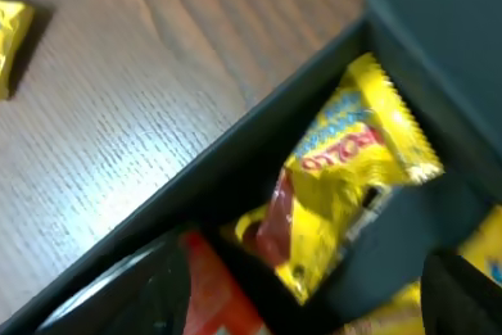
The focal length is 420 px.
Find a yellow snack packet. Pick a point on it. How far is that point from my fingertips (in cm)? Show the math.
Where the fingertips would meet: at (298, 264), depth ~ 9.5 cm
Yellow snack packet: at (363, 153), depth ~ 15.8 cm
Ahead = object depth - fingertip depth = 15.8 - 9.5 = 6.3 cm
Right of the fingertips ~ 2.4 cm
Down from the fingertips ~ -2.0 cm
Distance = sqrt(ahead**2 + right**2 + down**2) = sqrt(6.3**2 + 2.4**2 + (-2.0)**2) = 7.0 cm
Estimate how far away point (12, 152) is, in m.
0.229
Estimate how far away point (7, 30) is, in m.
0.213
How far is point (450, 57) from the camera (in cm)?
12.1
